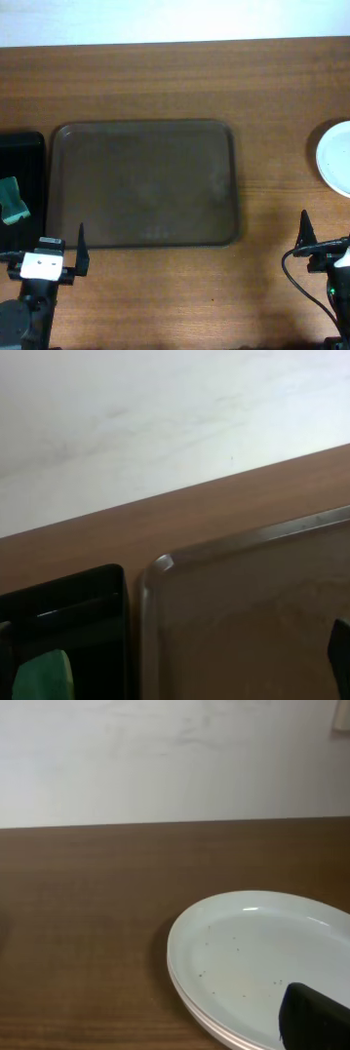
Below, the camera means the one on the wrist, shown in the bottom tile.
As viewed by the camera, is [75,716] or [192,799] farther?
[192,799]

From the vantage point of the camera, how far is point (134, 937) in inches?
14.62

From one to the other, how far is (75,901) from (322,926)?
256 millimetres

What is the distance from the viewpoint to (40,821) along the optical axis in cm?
59.5

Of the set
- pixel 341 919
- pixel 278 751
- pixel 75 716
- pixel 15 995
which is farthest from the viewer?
pixel 278 751

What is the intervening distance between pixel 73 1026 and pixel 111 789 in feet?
1.330

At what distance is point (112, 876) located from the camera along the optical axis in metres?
0.469

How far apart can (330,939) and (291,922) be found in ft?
0.116

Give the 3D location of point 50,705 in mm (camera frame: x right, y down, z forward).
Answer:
(-181, -250, 505)

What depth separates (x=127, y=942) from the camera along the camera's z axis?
363 millimetres

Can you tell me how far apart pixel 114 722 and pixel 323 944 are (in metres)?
0.404

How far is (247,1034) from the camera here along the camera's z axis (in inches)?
11.01

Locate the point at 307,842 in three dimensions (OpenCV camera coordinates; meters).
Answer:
(0.189, -0.048, 0.583)

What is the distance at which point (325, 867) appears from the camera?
520mm

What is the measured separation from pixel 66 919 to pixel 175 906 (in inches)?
4.87

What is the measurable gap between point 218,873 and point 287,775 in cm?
23.9

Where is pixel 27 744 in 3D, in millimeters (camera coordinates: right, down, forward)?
(-225, -202, 528)

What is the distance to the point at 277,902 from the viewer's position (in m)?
0.398

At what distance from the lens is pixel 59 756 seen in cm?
54.5

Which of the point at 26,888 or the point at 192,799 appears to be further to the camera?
the point at 192,799

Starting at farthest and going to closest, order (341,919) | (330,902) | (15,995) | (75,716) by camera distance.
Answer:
(75,716), (330,902), (341,919), (15,995)

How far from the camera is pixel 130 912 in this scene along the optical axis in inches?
16.01

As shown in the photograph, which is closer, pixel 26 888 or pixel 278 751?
pixel 26 888
